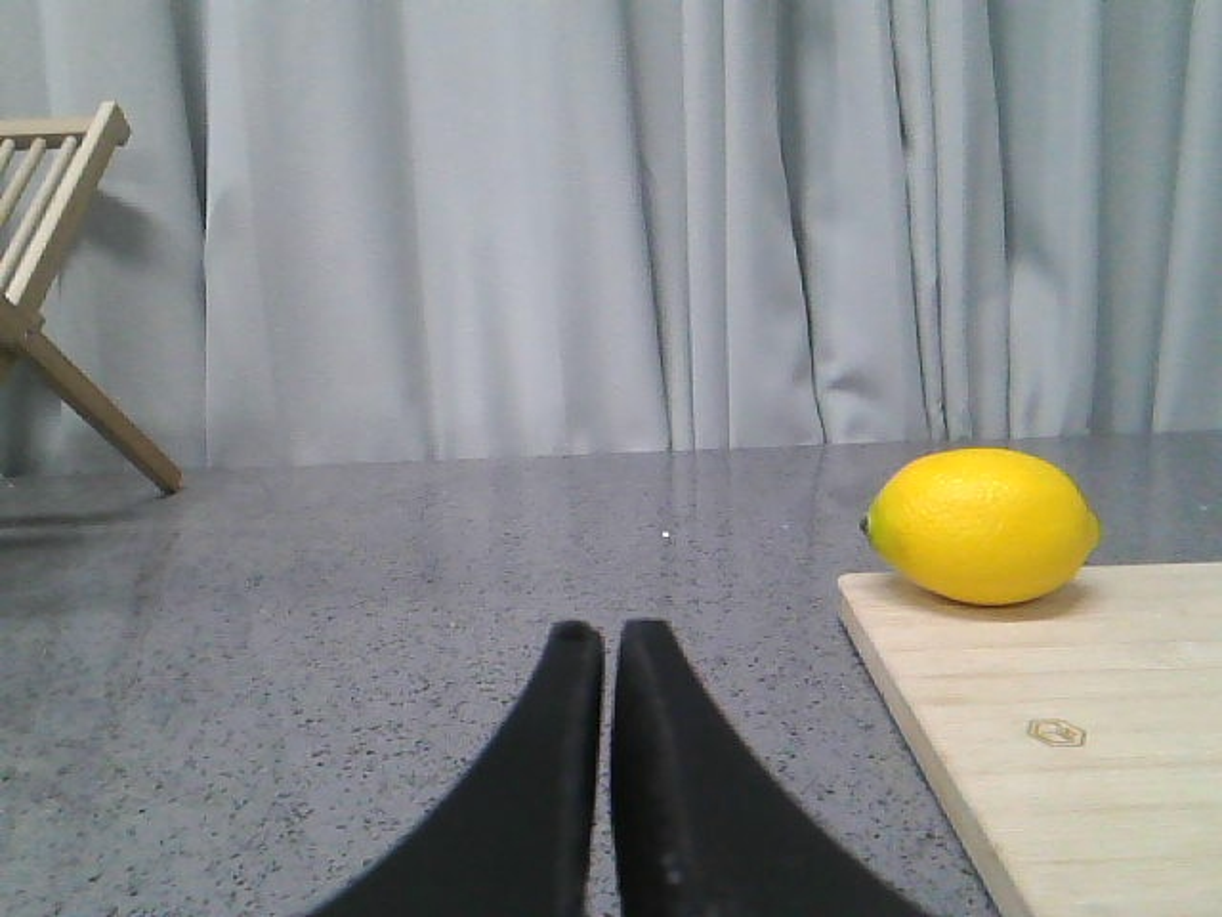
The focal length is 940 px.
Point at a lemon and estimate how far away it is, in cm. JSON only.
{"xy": [986, 526], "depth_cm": 37.1}
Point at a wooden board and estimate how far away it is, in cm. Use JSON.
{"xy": [1058, 717], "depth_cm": 31.0}
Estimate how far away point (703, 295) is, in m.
0.731
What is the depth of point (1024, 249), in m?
0.740
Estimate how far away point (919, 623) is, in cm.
38.3
